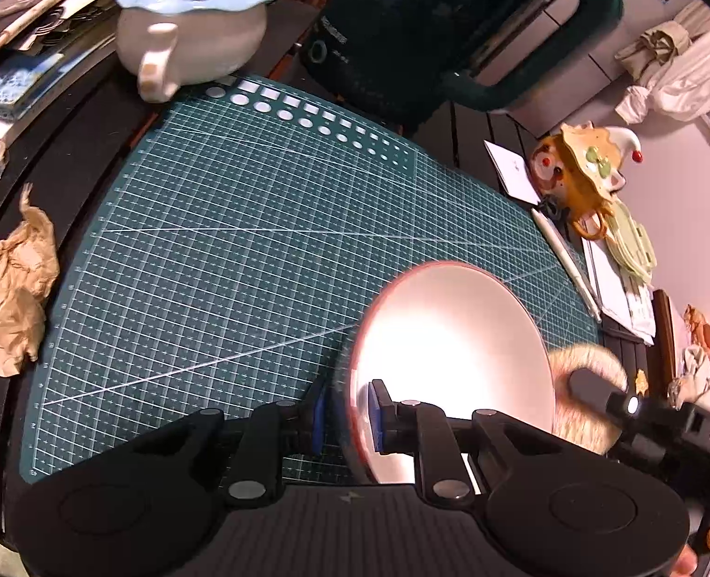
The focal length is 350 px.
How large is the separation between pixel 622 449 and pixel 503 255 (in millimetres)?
185

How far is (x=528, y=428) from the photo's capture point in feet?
0.27

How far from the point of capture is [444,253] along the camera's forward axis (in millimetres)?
245

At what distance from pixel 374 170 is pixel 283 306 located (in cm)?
12.8

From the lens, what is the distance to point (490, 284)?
0.552 feet

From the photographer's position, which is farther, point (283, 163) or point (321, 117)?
point (321, 117)

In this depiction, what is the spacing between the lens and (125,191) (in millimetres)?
156

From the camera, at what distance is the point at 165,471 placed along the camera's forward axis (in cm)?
5.9

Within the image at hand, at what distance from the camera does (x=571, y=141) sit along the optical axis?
30.3 centimetres

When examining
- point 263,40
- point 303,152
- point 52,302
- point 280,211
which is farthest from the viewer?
point 263,40

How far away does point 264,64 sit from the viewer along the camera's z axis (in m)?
0.24

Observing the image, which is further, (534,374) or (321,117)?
(321,117)

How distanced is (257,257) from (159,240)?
0.178 feet

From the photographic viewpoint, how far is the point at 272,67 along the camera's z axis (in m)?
0.24

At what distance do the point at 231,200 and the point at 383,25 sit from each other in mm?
174

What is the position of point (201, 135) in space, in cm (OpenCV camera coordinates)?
(-9.6, -9.9, 18.9)

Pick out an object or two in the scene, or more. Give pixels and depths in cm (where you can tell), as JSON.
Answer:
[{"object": "bowl", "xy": [451, 349]}, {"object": "cutting mat", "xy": [238, 242], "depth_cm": 17.8}]

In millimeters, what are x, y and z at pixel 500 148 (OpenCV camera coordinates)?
(169, -165, 356)
